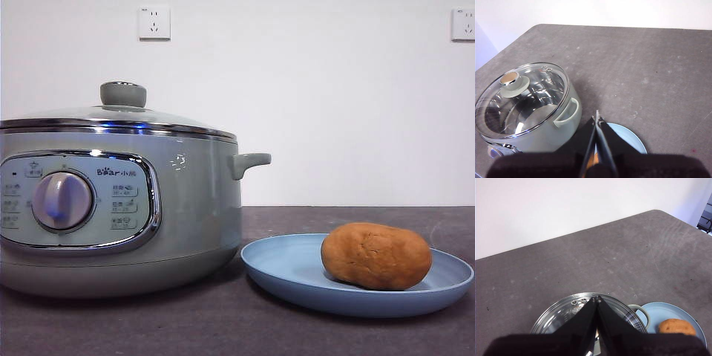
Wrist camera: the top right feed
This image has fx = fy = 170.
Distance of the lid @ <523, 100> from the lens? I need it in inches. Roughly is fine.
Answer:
20 inches.
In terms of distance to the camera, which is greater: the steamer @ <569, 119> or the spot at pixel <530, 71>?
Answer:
The spot at pixel <530, 71>.
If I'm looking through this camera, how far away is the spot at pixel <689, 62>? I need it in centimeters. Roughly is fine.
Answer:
56 centimeters.
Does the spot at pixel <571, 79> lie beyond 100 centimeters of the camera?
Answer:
No.
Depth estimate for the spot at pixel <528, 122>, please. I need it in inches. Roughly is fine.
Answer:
20 inches.
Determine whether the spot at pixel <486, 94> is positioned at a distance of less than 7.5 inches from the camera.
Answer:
No.
